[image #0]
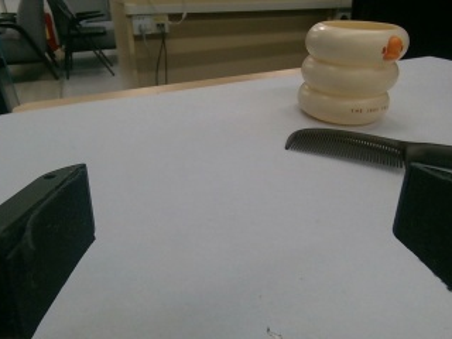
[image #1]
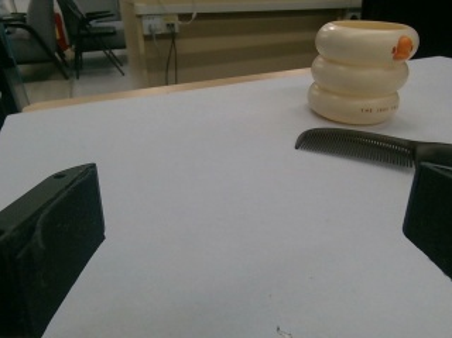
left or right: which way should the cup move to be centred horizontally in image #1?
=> left
